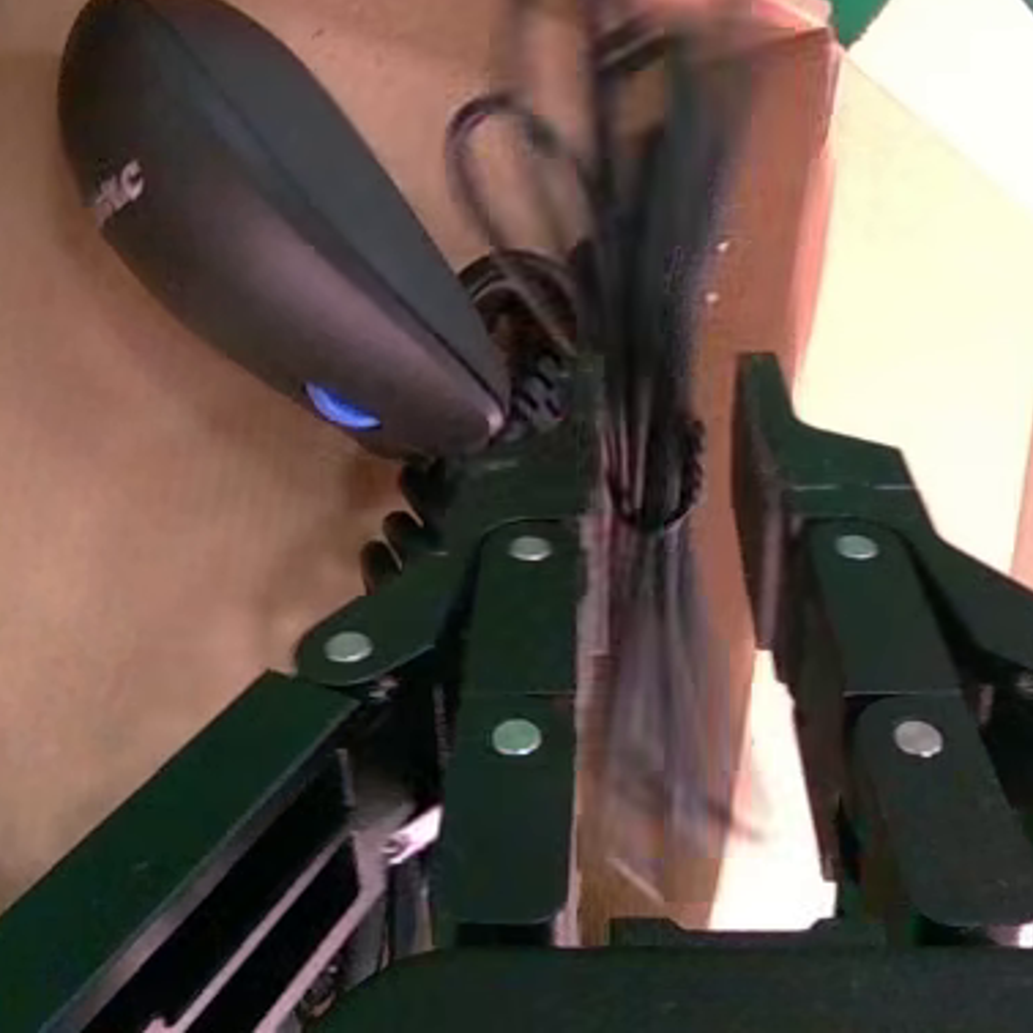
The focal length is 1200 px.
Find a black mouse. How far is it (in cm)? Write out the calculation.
Position in the image: (263, 233)
Endpoints: (174, 313), (371, 153)
Span in pixels = sqrt((371 - 174)^2 + (313 - 153)^2) = 254 px
Real span: about 4.5 cm
Distance from the camera = focal length * real span / span in pixels = 1200 * 4.5 / 254 = 21.3 cm
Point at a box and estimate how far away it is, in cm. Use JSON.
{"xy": [80, 471], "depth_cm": 23.5}
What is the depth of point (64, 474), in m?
0.23
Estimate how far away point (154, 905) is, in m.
0.07
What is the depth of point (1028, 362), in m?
0.41
